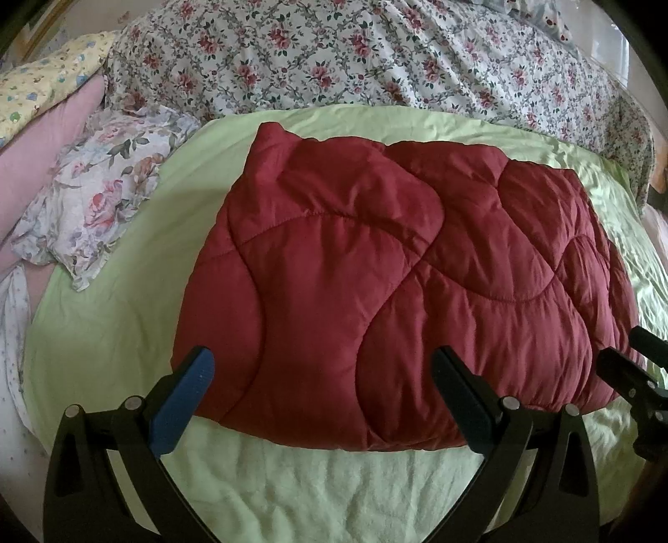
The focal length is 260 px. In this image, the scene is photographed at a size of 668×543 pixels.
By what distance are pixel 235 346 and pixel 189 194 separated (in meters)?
0.321

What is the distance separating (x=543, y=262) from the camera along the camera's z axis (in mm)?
151

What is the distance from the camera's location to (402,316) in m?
0.151

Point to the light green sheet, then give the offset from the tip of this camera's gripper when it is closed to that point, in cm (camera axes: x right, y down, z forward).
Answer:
(317, 484), offset (-0.4, 14.5, 3.5)

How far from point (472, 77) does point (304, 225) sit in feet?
1.649

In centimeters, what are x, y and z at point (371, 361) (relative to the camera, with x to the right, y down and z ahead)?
(2.9, 5.0, 14.1)

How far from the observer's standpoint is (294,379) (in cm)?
14.2

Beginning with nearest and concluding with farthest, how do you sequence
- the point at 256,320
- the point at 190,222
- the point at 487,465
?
the point at 487,465, the point at 256,320, the point at 190,222

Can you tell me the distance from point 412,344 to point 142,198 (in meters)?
0.484

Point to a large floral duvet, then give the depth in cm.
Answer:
[375, 58], 34.4 cm

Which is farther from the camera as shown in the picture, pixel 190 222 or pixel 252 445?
pixel 190 222

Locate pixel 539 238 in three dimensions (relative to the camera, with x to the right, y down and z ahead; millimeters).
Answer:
(188, -30, 162)

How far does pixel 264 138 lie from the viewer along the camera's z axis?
9.42 inches

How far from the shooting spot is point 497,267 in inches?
5.99

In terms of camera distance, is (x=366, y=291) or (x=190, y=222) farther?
(x=190, y=222)

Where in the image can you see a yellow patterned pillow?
[42,79]

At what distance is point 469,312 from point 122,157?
0.567 m

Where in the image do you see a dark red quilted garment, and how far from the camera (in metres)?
[375,267], 0.169 metres

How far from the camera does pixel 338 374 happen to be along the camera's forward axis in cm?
14.0

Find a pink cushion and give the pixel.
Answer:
(45,141)

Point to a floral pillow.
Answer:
(99, 188)

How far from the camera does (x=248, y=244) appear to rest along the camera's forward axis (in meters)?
0.191

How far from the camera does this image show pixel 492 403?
63mm
